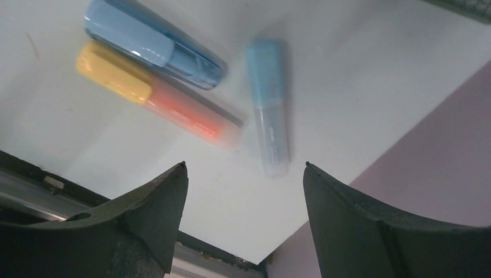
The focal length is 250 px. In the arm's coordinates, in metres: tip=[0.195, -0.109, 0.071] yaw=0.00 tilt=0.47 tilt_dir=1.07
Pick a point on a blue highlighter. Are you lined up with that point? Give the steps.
Blue highlighter: at (120, 26)
Going straight down, the gripper lands at: (229, 130)
Gap right in the image ≈ -0.063 m
Gap up in the image ≈ 0.075 m
Image right, in the arm's axes = (cos(yaw), sin(yaw)) = (cos(0.00), sin(0.00)) = (1.000, 0.000)
Image up, in the arm's axes = (-sin(yaw), cos(yaw)) = (0.000, 1.000)
Move = gap right · image right + gap up · image up = -0.063 · (1.000, 0.000) + 0.075 · (0.000, 1.000) = (-0.063, 0.075) m
Target = tip + move = (0.195, -0.109) + (-0.063, 0.075) = (0.132, -0.034) m
Distance to move = √((-0.063)² + 0.075²) = 0.098 m
Lined up (within 0.02 m)? 0.098 ≥ 0.02, so no
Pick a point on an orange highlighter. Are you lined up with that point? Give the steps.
Orange highlighter: at (103, 65)
Going straight down, the gripper lands at: (229, 130)
Gap right in the image ≈ -0.076 m
Gap up in the image ≈ 0.054 m
Image right, in the arm's axes = (cos(yaw), sin(yaw)) = (cos(0.00), sin(0.00)) = (1.000, 0.000)
Image up, in the arm's axes = (-sin(yaw), cos(yaw)) = (0.000, 1.000)
Move = gap right · image right + gap up · image up = -0.076 · (1.000, 0.000) + 0.054 · (0.000, 1.000) = (-0.076, 0.054) m
Target = tip + move = (0.195, -0.109) + (-0.076, 0.054) = (0.119, -0.055) m
Distance to move = √((-0.076)² + 0.054²) = 0.093 m
Lined up (within 0.02 m)? 0.093 ≥ 0.02, so no
